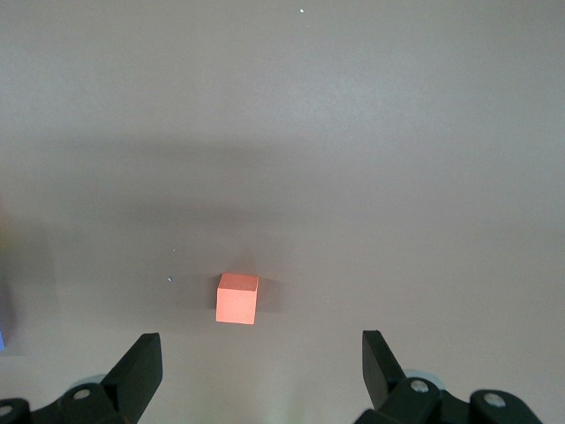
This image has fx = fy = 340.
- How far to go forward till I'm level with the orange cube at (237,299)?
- about 37.0cm
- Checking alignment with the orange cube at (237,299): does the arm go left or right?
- left
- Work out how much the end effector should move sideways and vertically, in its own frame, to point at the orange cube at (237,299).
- left by 6.2cm, down by 12.2cm
